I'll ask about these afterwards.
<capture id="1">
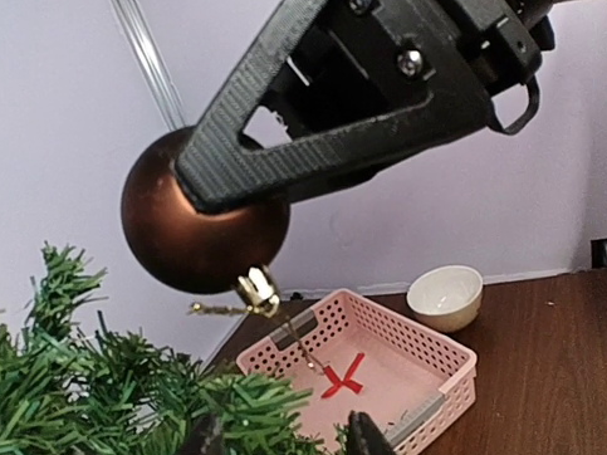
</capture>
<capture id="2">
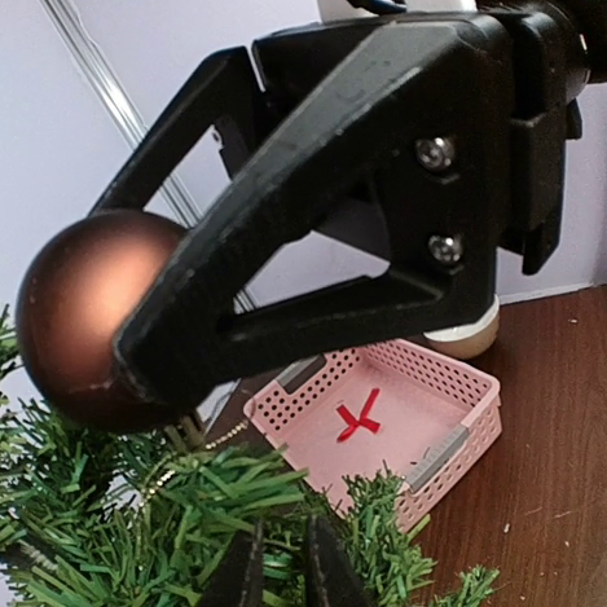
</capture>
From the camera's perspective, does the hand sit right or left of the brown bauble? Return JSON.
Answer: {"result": "right"}
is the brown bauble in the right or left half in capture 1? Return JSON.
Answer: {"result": "left"}
